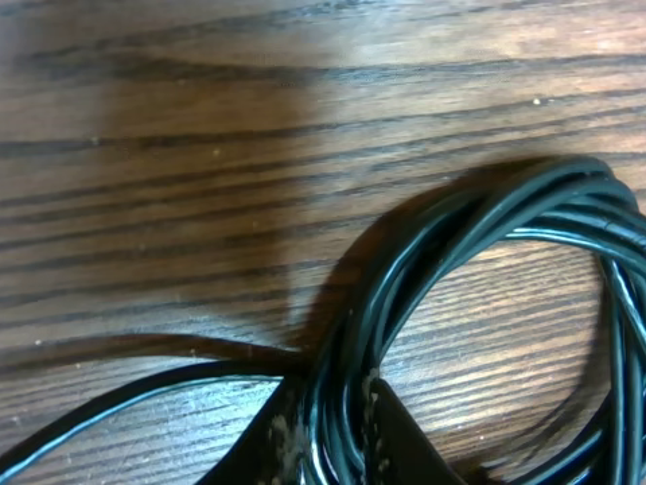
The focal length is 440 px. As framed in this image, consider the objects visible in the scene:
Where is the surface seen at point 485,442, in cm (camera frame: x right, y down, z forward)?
(5.1, 6.2, 13.3)

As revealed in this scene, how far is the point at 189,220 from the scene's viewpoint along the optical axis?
0.298ft

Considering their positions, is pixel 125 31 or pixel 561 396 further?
pixel 561 396

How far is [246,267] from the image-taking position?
97 millimetres

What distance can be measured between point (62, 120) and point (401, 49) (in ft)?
0.212

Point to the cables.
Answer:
(499,204)

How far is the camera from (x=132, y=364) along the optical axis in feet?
0.332

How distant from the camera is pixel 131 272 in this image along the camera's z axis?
0.093 meters

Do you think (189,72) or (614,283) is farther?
(614,283)

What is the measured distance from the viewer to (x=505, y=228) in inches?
3.65

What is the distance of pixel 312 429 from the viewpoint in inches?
4.03

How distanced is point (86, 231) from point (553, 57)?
0.103 m

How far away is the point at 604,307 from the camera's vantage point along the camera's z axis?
0.121 meters

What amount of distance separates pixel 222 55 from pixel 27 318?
2.64 inches

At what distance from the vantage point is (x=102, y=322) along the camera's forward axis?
0.096 meters

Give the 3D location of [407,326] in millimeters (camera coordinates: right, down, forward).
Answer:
(22, 21, 111)

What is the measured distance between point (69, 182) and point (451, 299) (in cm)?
8.9

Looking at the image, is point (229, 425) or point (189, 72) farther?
point (229, 425)
